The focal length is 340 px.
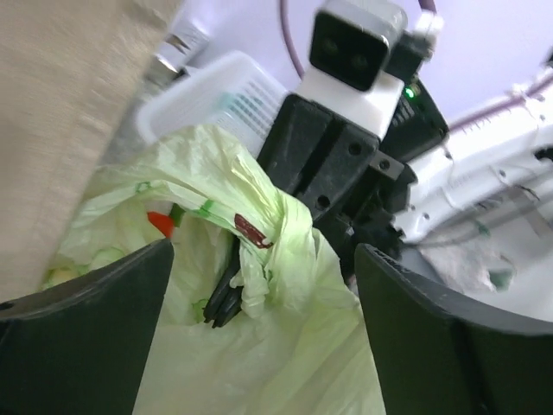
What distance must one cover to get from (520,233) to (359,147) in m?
0.81

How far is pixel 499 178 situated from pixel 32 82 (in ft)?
1.50

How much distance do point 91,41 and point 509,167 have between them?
442 mm

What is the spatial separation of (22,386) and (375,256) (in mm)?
106

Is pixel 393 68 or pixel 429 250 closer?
pixel 393 68

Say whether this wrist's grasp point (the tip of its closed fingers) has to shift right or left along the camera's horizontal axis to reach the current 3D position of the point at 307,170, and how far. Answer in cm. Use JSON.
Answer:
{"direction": "right", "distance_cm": 2.3}

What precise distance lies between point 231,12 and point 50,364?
0.69 m

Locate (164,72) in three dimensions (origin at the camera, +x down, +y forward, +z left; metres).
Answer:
(-0.217, 0.530, 0.175)

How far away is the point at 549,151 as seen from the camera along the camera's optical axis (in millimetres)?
364

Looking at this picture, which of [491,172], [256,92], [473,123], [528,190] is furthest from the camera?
[528,190]

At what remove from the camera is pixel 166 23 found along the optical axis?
0.10m

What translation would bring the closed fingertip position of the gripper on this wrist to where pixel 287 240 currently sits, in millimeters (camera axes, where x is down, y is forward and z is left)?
(-3, 15, -12)

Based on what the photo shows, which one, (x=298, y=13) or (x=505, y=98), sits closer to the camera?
(x=505, y=98)

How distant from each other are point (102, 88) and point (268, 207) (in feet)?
0.28

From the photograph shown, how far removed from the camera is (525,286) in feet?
2.57

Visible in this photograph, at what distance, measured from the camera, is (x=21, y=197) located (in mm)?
148

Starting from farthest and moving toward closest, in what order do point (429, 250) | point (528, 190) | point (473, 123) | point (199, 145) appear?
point (429, 250) > point (528, 190) > point (473, 123) > point (199, 145)

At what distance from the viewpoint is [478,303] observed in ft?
0.28

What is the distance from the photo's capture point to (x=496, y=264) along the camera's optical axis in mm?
784

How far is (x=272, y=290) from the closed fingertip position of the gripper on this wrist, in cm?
2.9

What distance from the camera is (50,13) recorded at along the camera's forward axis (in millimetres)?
95

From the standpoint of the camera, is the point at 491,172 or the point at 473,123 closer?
the point at 473,123

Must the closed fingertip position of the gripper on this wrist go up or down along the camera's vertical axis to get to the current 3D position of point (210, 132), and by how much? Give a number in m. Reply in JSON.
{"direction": "up", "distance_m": 0.059}

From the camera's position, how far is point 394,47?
170 millimetres

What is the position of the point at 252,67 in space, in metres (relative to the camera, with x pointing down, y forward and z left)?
(-0.247, 0.585, 0.039)

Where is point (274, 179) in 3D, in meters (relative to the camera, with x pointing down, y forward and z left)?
(-0.016, 0.183, 0.001)

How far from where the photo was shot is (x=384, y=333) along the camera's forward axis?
111 mm
